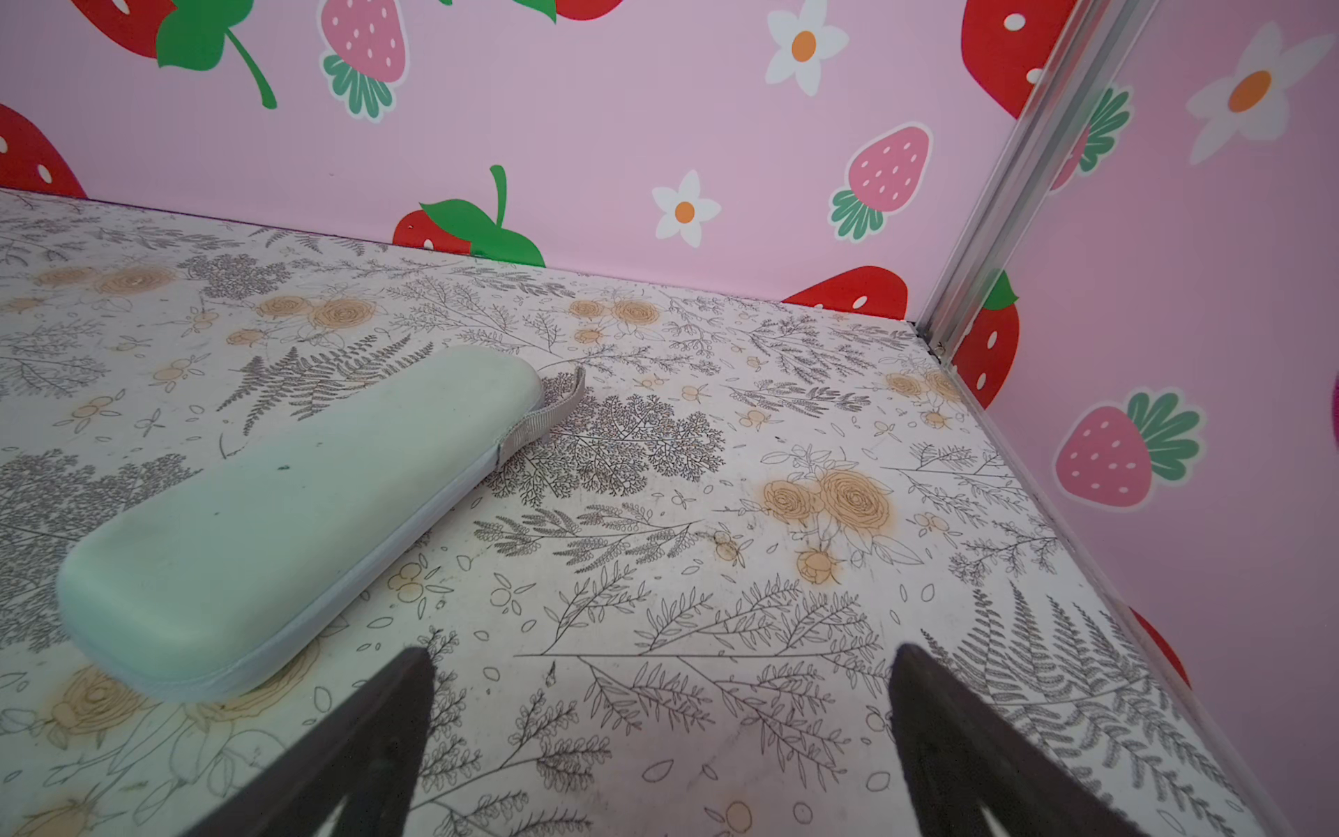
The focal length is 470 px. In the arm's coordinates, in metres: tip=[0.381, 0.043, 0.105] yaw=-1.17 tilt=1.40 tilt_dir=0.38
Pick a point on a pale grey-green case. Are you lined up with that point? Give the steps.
Pale grey-green case: pixel (206, 582)
Spot straight below the gripper: (619, 826)
Offset right in the image ≈ -0.135 m
Offset up in the image ≈ 0.042 m
Image right, in the arm's axes = (cos(yaw), sin(yaw)) = (cos(-1.17), sin(-1.17)) = (0.390, -0.921)
Image up, in the arm's axes = (-sin(yaw), cos(yaw)) = (0.921, 0.390)
Move = offset right · image right + offset up · image up = -0.135 · (0.390, -0.921) + 0.042 · (0.921, 0.390) = (-0.014, 0.141) m
Goal = tip + move = (0.381, 0.043) + (-0.014, 0.141) = (0.367, 0.184) m
Distance to move = √((-0.014)² + 0.141²) = 0.142 m
Lined up (within 0.02 m)? 0.142 ≥ 0.02, so no
